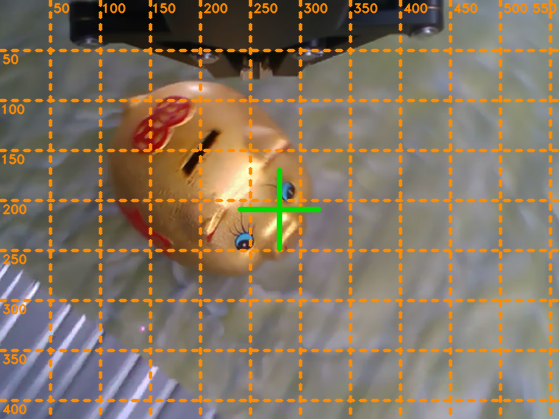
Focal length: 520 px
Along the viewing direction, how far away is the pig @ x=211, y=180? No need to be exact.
33 cm
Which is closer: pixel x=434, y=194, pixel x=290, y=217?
Pixel x=290, y=217
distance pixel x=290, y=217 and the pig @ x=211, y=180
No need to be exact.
6 cm
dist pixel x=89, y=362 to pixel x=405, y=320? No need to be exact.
25 cm
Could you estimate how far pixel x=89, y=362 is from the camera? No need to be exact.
41 cm
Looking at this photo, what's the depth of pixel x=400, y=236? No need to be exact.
42 cm
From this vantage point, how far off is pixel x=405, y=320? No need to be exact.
39 cm
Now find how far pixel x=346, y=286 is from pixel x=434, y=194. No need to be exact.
10 cm
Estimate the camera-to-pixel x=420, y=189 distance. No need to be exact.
43 cm
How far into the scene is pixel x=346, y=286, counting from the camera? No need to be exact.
41 cm
